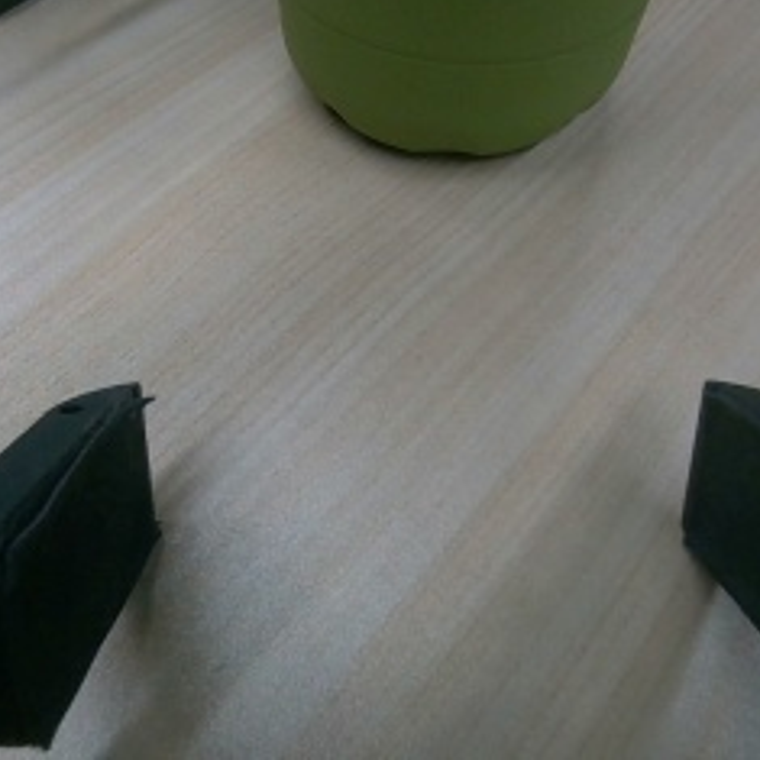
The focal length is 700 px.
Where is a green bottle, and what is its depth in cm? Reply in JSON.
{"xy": [460, 69], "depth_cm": 11.8}
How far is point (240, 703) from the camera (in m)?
0.093
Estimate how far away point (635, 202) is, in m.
0.136
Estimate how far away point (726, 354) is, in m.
0.119
